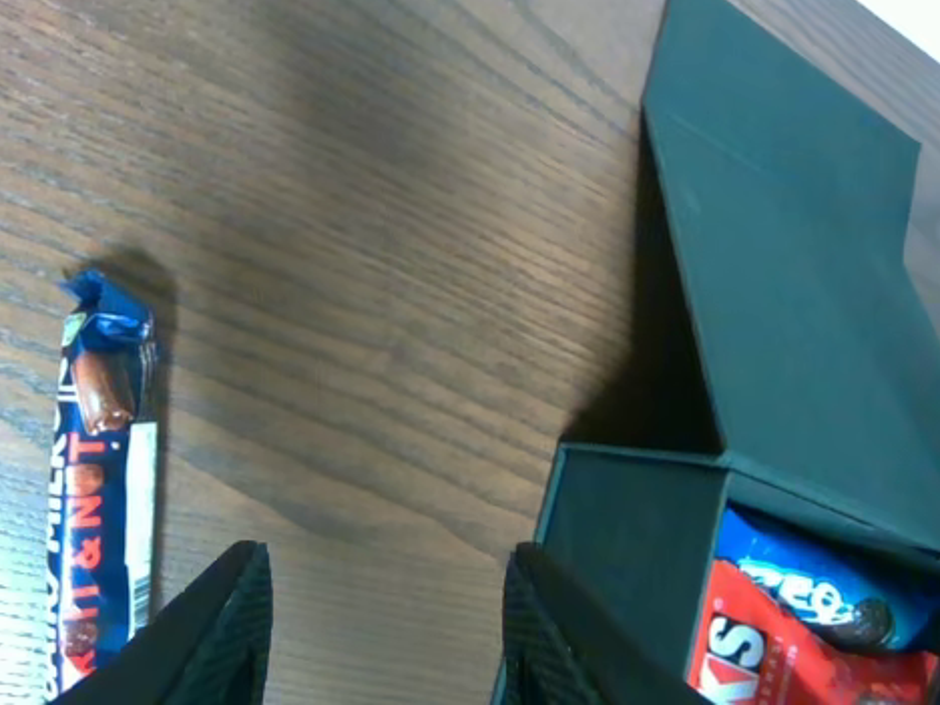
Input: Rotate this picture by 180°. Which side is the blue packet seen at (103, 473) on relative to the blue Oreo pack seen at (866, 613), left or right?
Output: right
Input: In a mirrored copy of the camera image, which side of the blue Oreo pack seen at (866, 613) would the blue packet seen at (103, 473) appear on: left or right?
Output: right
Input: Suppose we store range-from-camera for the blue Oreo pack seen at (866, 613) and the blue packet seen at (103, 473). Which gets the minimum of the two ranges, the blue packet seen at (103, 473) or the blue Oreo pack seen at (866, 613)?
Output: the blue packet
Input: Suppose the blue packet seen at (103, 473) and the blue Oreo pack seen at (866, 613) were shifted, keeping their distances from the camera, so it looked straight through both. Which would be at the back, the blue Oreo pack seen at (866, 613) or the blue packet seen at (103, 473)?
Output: the blue Oreo pack
